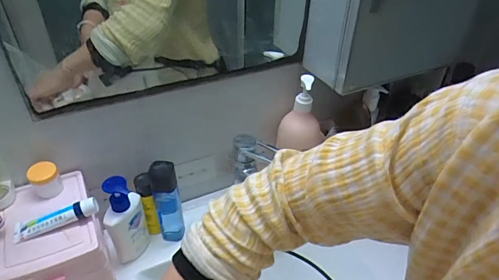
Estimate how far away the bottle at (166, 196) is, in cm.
65.3
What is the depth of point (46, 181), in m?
0.544
